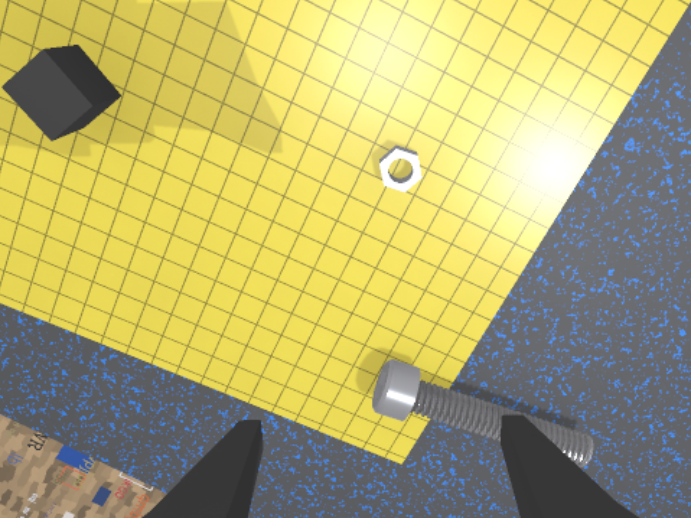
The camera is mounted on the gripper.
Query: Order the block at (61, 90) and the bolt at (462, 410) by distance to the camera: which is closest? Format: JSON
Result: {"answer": "block"}
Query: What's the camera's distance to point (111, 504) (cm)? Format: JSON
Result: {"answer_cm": 146.7}
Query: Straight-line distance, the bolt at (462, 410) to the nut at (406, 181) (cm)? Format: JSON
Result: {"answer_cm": 13.1}
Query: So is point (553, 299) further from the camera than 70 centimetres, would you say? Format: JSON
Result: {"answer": false}
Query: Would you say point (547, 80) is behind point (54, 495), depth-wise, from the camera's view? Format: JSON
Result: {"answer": false}
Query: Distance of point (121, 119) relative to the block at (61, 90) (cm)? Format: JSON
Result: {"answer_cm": 4.1}
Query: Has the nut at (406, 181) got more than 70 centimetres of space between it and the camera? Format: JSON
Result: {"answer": false}
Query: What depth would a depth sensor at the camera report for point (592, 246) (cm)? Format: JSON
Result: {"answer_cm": 34.0}
